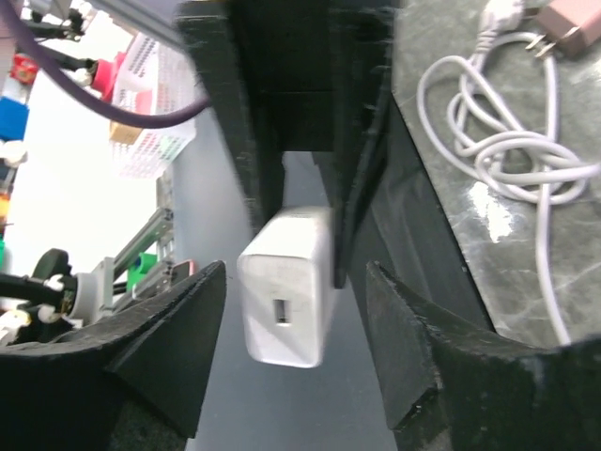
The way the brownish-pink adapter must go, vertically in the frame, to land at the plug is down.
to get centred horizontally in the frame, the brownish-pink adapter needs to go left.
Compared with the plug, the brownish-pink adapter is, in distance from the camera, farther.
